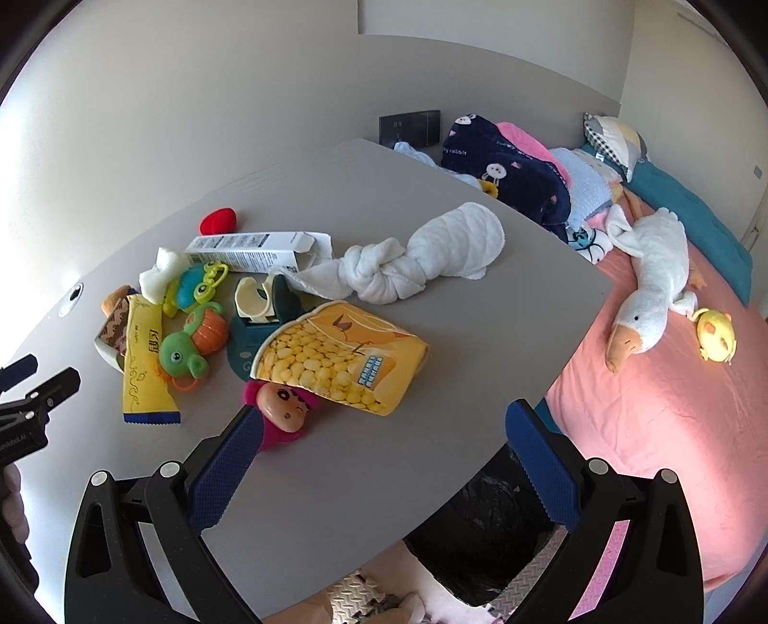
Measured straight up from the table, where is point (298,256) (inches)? Its height is 1.2 inches.
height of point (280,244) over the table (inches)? It's 1.4 inches up.
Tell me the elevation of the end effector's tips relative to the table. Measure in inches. The tips are 2.4 inches up.
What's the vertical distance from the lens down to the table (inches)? The camera is at 7.4 inches.
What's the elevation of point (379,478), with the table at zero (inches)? Its height is 0.0 inches.
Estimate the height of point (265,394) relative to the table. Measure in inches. It's 1.5 inches up.
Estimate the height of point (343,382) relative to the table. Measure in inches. Its height is 2.1 inches.
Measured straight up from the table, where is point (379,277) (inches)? Its height is 1.4 inches.
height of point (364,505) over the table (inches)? Its height is 0.0 inches.
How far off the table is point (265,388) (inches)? Its height is 1.5 inches.
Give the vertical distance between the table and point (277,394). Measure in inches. Its height is 1.5 inches.
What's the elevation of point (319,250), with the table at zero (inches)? Its height is 1.2 inches.
